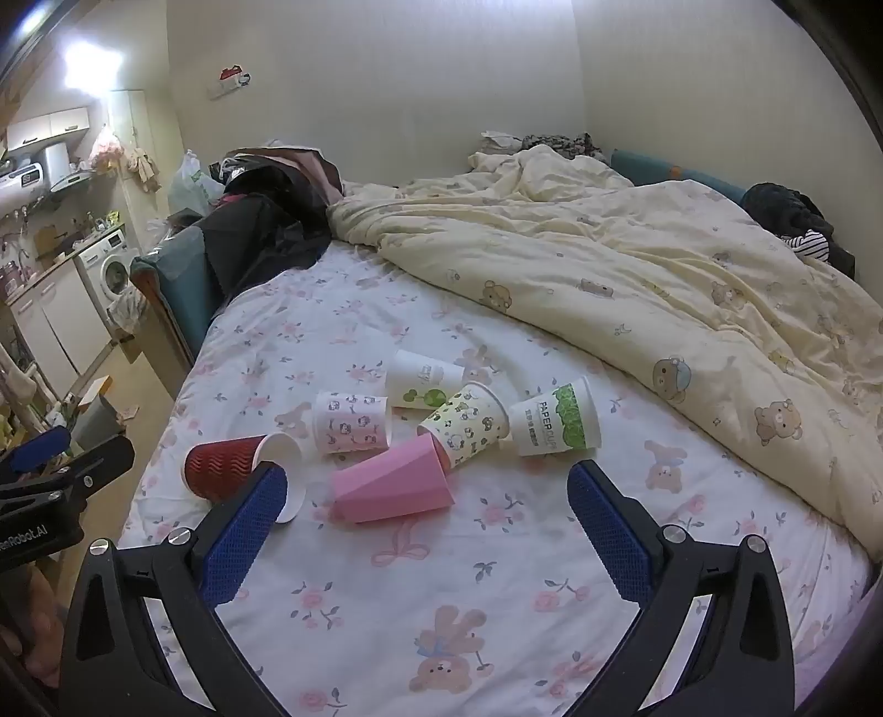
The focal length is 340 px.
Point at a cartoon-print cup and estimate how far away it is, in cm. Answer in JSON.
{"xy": [418, 381], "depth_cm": 36.8}
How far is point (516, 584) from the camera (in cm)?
22.7
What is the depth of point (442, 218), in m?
0.72
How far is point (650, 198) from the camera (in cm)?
63.3
